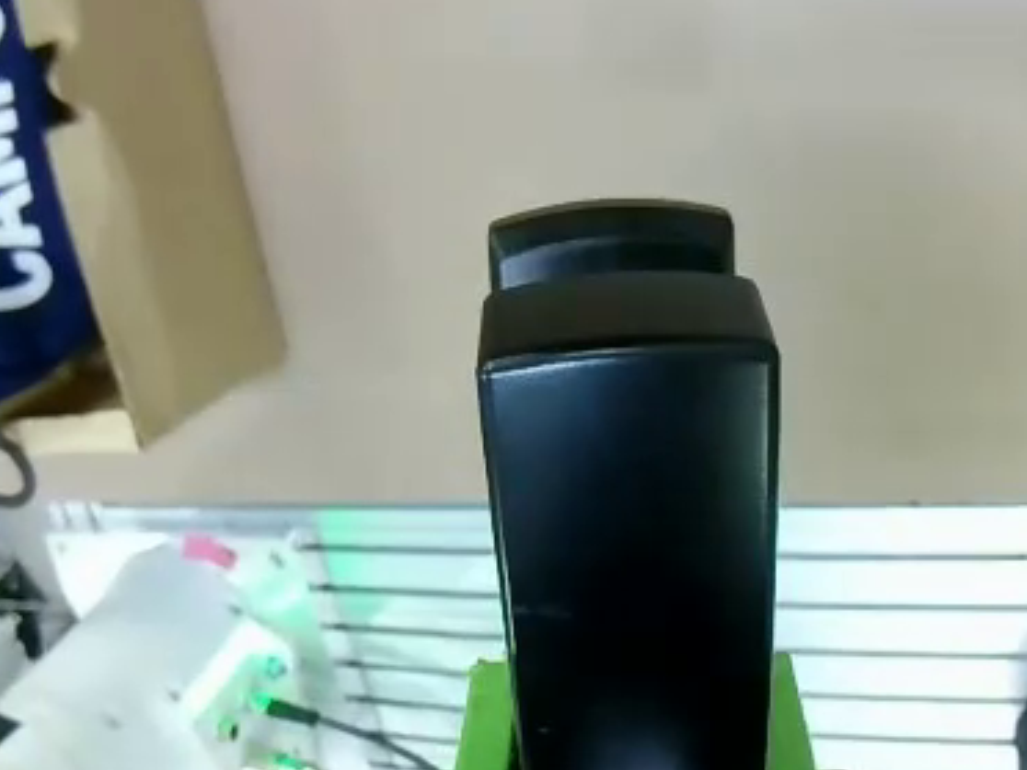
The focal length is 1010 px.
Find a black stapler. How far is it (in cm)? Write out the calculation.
Position in the image: (630, 594)
Edges: (503, 614), (774, 614)
Size in pixels = 774 - 503 = 271 px
Real size: about 2.7 cm
Distance from the camera = focal length * real size / size in pixels = 1010 * 2.7 / 271 = 10.1 cm
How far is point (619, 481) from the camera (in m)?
0.093
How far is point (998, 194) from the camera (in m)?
0.264
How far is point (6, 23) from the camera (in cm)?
31.8
